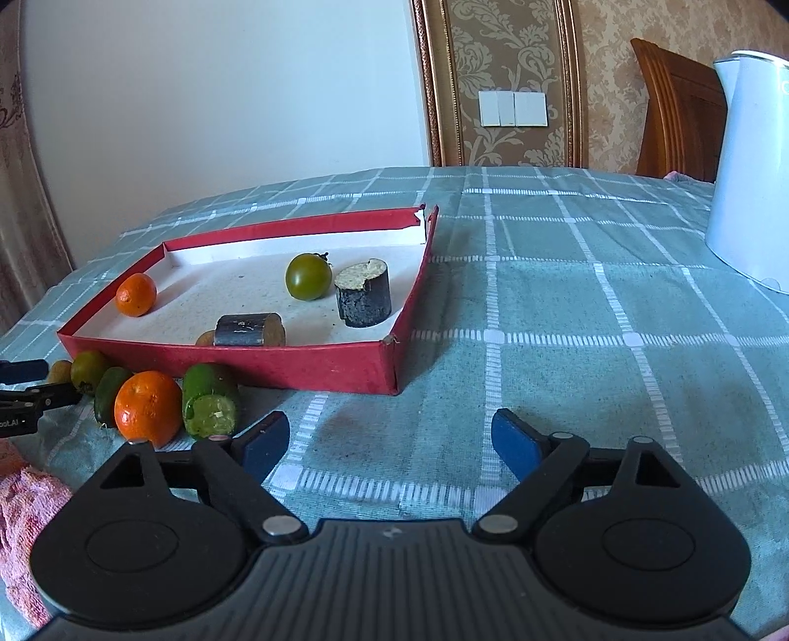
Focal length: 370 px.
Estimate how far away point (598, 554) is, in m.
0.042
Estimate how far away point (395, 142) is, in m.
0.846
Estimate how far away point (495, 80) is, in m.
0.688
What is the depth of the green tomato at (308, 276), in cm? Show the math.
Physical size ≈ 3.4 cm
Edge pixels: (308, 253), (308, 300)
Size in pixels = 300 - 253 = 47 px
Distance from the camera = focal length · physical size / size in pixels = 370 · 3.4 / 47 = 26.8 cm
